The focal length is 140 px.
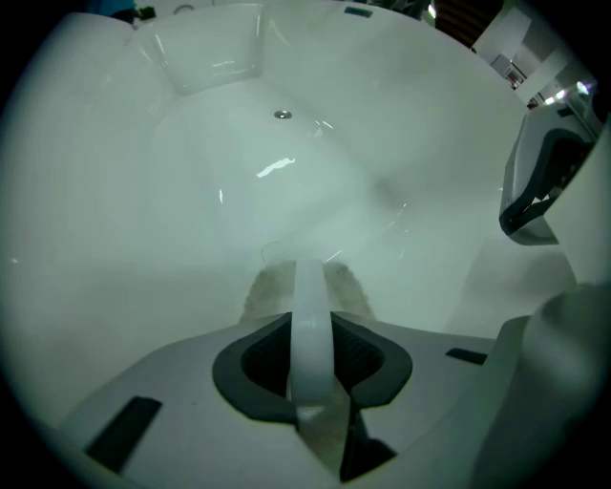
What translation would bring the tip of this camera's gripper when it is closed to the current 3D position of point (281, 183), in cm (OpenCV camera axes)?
(-6.8, -19.8, 22.2)

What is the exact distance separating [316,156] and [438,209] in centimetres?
35.3

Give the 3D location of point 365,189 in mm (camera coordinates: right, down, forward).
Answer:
(160, -147, 362)

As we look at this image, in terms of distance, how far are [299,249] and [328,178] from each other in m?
0.211

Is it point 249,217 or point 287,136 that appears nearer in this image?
point 249,217

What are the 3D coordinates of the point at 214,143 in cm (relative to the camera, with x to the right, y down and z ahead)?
(-26.3, -28.8, 32.5)

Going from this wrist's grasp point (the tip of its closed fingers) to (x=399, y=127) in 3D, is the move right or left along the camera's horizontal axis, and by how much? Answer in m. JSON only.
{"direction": "right", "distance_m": 0.231}

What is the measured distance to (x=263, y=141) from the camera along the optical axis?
360 millimetres

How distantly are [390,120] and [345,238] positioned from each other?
1.114ft

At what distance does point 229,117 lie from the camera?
0.367m

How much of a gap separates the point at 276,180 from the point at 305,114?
35.5cm

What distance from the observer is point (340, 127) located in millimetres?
380

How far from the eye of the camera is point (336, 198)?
0.348m

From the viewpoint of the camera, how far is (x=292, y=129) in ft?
1.306

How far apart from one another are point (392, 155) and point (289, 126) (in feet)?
1.094

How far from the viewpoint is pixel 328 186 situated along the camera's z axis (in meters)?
0.353

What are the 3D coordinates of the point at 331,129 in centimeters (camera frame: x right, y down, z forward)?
(8.5, -37.7, 40.0)

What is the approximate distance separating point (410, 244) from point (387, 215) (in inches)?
3.71

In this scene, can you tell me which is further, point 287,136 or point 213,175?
point 287,136

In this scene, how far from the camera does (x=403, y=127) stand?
0.264 metres

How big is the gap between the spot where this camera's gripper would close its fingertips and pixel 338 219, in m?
0.258

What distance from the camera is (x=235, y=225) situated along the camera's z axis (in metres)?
0.281

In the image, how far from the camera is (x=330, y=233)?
0.319 m

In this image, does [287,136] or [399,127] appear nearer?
[399,127]
